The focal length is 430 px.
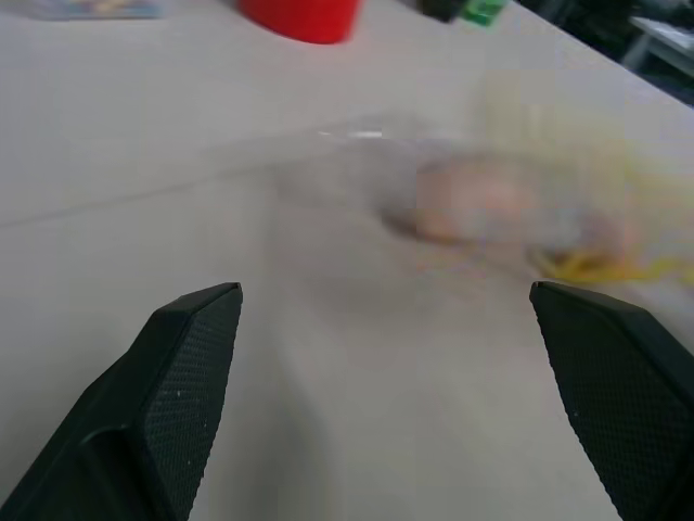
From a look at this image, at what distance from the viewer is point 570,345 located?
3.34 inches

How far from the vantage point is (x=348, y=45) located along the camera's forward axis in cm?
38.9

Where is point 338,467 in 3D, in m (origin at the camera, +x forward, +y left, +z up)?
(0.131, 0.002, -0.062)

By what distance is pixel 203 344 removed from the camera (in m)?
0.08

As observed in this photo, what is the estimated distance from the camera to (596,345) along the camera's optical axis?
0.07m

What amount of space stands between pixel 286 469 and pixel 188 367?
0.229 ft

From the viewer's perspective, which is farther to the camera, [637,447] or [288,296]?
[288,296]

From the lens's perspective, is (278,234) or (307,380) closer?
(307,380)

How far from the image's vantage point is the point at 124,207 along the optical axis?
0.18 meters

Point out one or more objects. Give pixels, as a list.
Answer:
- bag (478, 200)

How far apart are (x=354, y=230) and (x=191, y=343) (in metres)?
0.15

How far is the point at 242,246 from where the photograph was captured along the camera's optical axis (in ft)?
0.61

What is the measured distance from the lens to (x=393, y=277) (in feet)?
0.66

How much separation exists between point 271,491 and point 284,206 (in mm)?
133

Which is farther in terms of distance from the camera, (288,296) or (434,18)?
(434,18)

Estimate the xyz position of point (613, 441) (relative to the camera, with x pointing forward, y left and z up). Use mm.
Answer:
(71, -45, -30)

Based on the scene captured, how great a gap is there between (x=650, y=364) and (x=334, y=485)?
3.70 inches

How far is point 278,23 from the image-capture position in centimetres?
36.1
